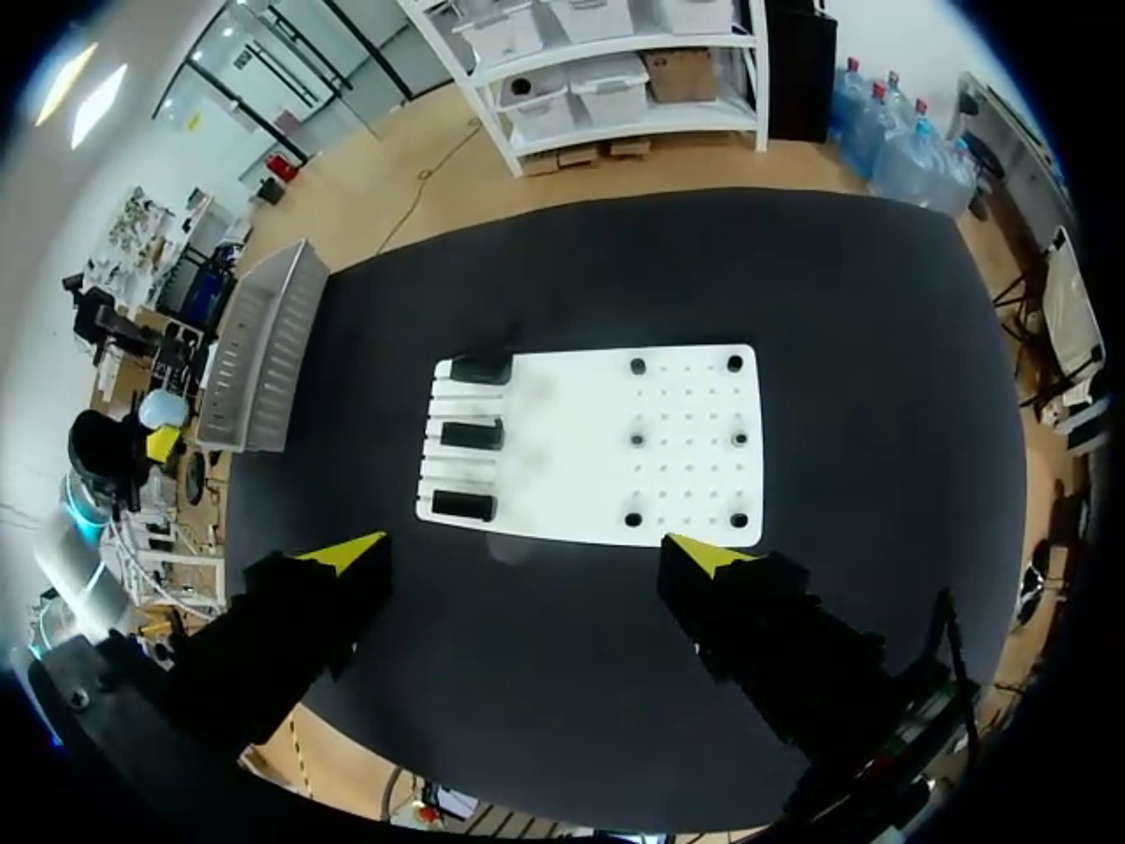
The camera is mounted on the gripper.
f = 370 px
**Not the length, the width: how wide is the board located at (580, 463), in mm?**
approx. 157 millimeters

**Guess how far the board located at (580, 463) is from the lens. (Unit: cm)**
approx. 29.1 centimeters

